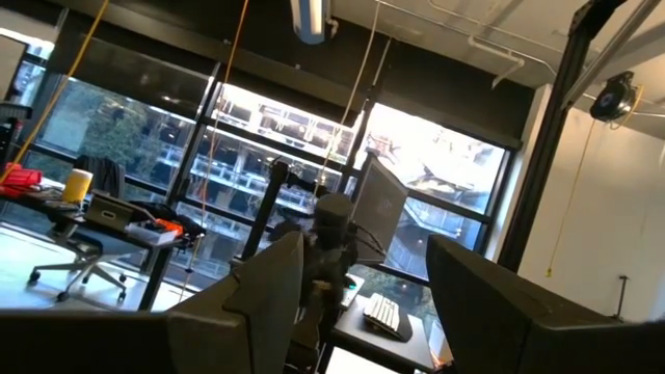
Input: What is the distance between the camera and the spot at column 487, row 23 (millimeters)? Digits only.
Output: 2916
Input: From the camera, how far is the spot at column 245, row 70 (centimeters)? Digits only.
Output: 351.1
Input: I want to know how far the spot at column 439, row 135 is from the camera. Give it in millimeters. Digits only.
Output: 3678
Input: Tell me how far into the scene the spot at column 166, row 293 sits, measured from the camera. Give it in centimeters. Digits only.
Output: 301.0
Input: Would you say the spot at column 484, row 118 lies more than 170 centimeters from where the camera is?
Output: yes
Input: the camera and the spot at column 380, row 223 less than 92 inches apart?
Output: yes
